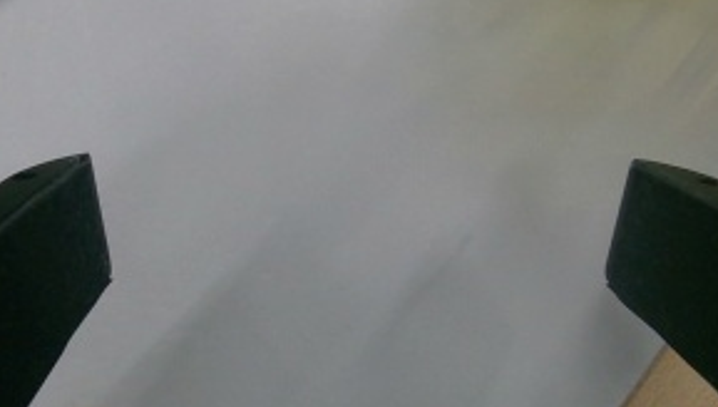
Is the gap between the camera and the point at x=582, y=341 smaller than 5cm?

no

How long would a straight line from the point at x=204, y=85 to the point at x=677, y=172 be? No need to be exact.

12cm

How far is the point at x=445, y=107 from me, looking through this camera? No need to be exact.

15cm

Could you work out the distance between the point at x=445, y=107 and the point at x=624, y=353? No need to be exact.

7cm

Does the camera see the point at x=204, y=85 at a greater distance than the point at x=624, y=353?

yes

